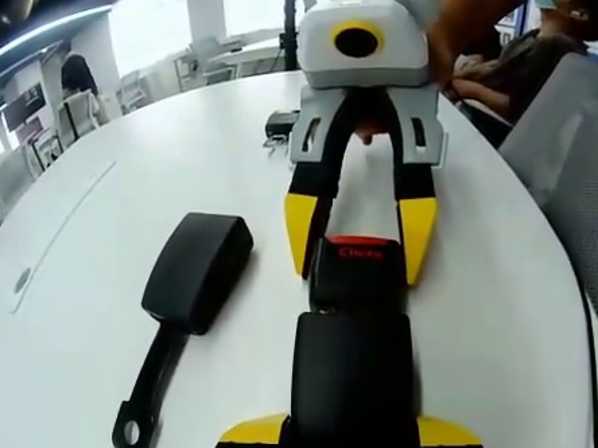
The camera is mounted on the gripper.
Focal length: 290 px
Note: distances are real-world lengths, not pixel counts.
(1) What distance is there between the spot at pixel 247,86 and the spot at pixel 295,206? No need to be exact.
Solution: 54 centimetres
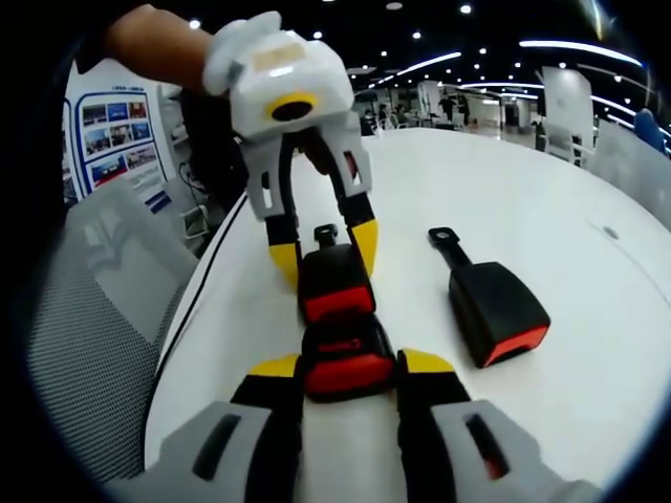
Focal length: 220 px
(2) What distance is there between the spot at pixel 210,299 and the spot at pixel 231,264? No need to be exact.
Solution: 6 centimetres
